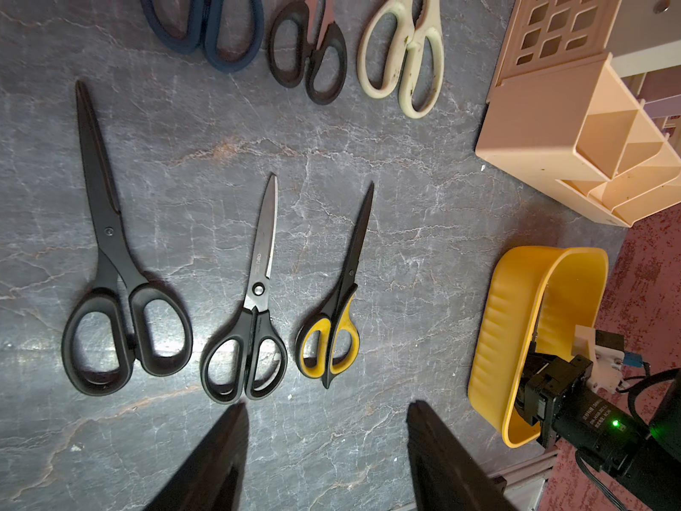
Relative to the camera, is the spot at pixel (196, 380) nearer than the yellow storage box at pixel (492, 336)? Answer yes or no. yes
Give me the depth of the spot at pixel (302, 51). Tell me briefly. Roughly 195mm.
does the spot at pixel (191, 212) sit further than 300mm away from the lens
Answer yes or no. no
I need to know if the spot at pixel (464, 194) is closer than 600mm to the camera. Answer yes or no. yes
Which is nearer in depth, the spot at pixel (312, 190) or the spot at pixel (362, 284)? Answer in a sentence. That's the spot at pixel (312, 190).
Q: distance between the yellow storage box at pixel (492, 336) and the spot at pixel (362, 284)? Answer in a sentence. I get 203mm.
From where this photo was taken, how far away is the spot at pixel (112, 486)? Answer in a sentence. I'd estimate 203mm.
